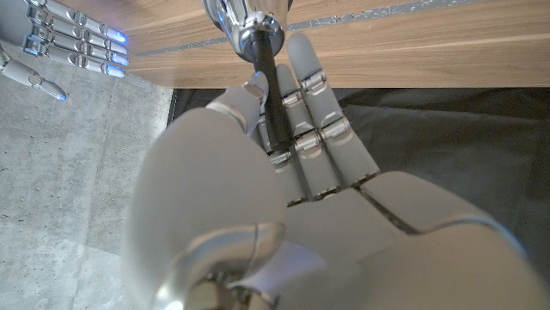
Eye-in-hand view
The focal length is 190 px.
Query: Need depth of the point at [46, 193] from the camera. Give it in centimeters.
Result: ~65.4 centimeters.
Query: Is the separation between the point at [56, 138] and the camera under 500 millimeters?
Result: No.
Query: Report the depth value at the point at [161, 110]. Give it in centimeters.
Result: ~95.0 centimeters.
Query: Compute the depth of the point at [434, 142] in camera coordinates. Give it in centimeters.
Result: ~46.7 centimeters.
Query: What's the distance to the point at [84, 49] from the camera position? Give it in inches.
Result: ~12.7 inches.
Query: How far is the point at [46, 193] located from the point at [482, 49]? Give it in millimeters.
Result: ~1211 millimeters.
